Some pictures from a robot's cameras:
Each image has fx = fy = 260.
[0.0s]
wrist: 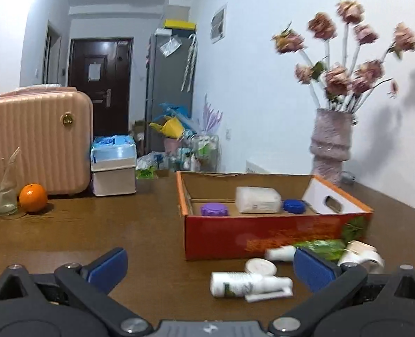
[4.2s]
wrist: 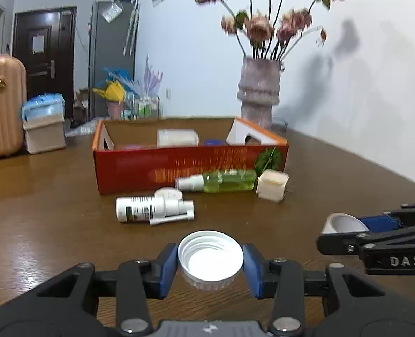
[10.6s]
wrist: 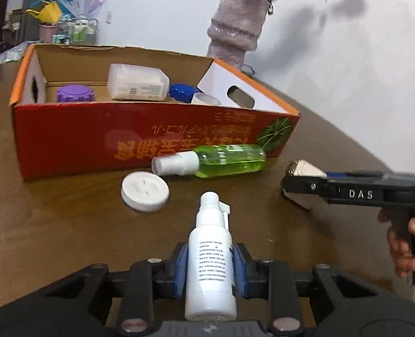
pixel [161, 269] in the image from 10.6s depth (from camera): 10 centimeters.
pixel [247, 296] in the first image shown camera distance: 28 centimeters.
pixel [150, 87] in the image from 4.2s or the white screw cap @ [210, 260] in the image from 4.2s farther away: Pixel [150, 87] in the image from 4.2s.
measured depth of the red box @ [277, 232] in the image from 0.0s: 36 centimeters.
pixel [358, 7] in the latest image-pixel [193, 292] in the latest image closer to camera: Pixel [193, 292] in the latest image.
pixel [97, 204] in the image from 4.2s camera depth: 35 centimeters.
